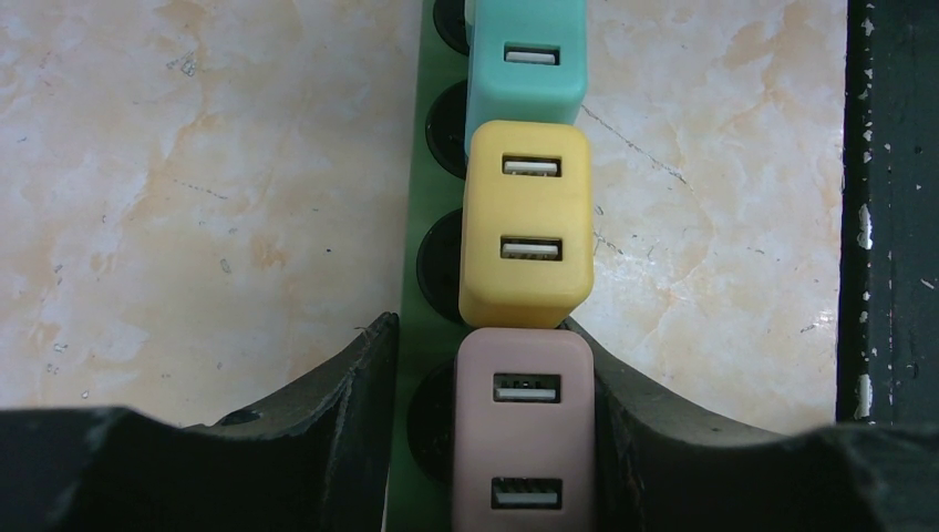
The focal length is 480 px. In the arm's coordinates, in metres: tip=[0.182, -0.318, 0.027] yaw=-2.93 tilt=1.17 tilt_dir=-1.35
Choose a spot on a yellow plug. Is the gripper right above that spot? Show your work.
Yellow plug: at (525, 227)
Where the gripper would land: (477, 328)
Offset right in the picture ≈ 0.010 m
Offset up in the picture ≈ 0.009 m
Picture right, in the arm's axes = (cos(yaw), sin(yaw)) = (cos(-2.93), sin(-2.93)) = (-0.978, -0.210)
Picture up, in the arm's axes = (-sin(yaw), cos(yaw)) = (0.210, -0.978)
Move = offset right × picture right + offset up × picture up = 0.010 × (-0.978, -0.210) + 0.009 × (0.210, -0.978) = (-0.008, -0.011) m
New position = tip + move = (0.182, -0.318) + (-0.008, -0.011) = (0.174, -0.329) m
Distance to move = √((-0.008)² + (-0.011)²) = 0.014 m
Lined up (within 0.02 m)? 0.014 < 0.02, so yes
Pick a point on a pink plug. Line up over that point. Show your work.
Pink plug: at (525, 433)
Where the gripper would land: (477, 328)
Offset right in the picture ≈ 0.009 m
Offset up in the picture ≈ -0.029 m
Picture right, in the arm's axes = (cos(yaw), sin(yaw)) = (cos(-2.93), sin(-2.93)) = (-0.978, -0.210)
Picture up, in the arm's axes = (-sin(yaw), cos(yaw)) = (0.210, -0.978)
Move = offset right × picture right + offset up × picture up = 0.009 × (-0.978, -0.210) + (-0.029) × (0.210, -0.978) = (-0.015, 0.026) m
New position = tip + move = (0.182, -0.318) + (-0.015, 0.026) = (0.167, -0.292) m
Distance to move = √((-0.015)² + 0.026²) = 0.030 m
Lined up to begin with (within 0.02 m)? 0.030 ≥ 0.02, so no
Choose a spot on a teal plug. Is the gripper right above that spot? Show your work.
Teal plug: at (525, 61)
Where the gripper would land: (477, 328)
Offset right in the picture ≈ 0.011 m
Offset up in the picture ≈ 0.048 m
Picture right, in the arm's axes = (cos(yaw), sin(yaw)) = (cos(-2.93), sin(-2.93)) = (-0.978, -0.210)
Picture up, in the arm's axes = (-sin(yaw), cos(yaw)) = (0.210, -0.978)
Move = offset right × picture right + offset up × picture up = 0.011 × (-0.978, -0.210) + 0.048 × (0.210, -0.978) = (-0.001, -0.049) m
New position = tip + move = (0.182, -0.318) + (-0.001, -0.049) = (0.181, -0.367) m
Distance to move = √((-0.001)² + (-0.049)²) = 0.049 m
Lined up (within 0.02 m)? 0.049 ≥ 0.02, so no
